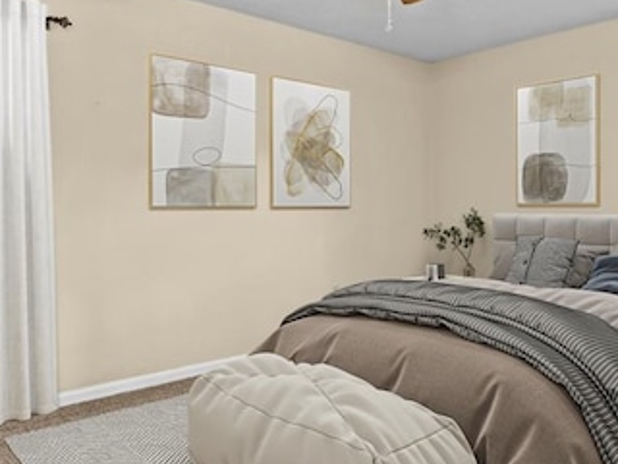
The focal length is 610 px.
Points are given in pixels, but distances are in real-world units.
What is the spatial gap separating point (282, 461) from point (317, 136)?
10.1 ft

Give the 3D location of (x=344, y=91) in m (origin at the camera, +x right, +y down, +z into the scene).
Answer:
(0.30, -1.15, 4.94)

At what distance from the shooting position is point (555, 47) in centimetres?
450

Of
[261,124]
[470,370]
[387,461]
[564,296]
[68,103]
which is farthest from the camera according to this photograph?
[261,124]

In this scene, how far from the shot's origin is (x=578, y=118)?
14.3 ft

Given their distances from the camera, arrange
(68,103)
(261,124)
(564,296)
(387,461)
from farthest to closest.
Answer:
1. (261,124)
2. (68,103)
3. (564,296)
4. (387,461)

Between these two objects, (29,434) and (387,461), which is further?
(29,434)

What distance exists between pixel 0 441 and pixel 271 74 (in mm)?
2829

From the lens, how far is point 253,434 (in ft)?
7.47

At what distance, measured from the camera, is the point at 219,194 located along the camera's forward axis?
170 inches

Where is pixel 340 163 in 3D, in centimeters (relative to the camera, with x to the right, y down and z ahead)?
(27, -56, 495)

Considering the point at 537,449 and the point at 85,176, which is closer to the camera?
the point at 537,449

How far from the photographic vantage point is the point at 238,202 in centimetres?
440

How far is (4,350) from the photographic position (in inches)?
135

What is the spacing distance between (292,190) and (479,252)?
1.75 meters

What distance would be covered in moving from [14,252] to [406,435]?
2.45 meters

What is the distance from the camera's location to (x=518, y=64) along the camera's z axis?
4.78 meters

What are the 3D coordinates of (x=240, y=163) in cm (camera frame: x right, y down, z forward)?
(-47, -49, 439)

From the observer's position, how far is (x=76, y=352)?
3792 millimetres

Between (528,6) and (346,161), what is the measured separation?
183 centimetres

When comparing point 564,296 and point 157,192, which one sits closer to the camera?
point 564,296

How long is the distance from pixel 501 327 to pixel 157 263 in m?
2.46

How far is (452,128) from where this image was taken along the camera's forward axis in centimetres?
536
